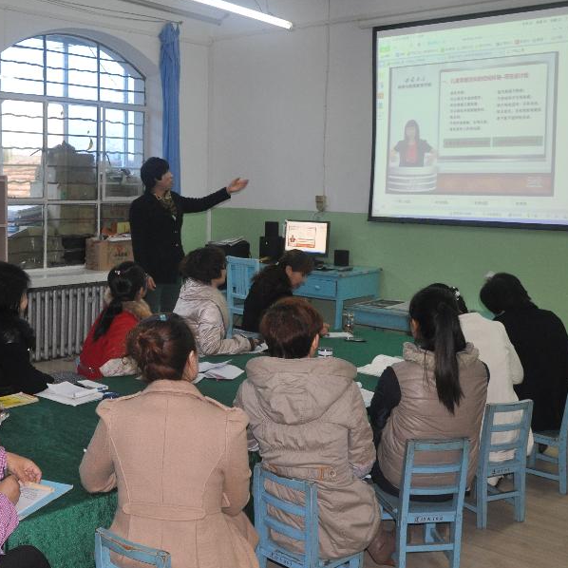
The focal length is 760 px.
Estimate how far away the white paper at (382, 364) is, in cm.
378.1
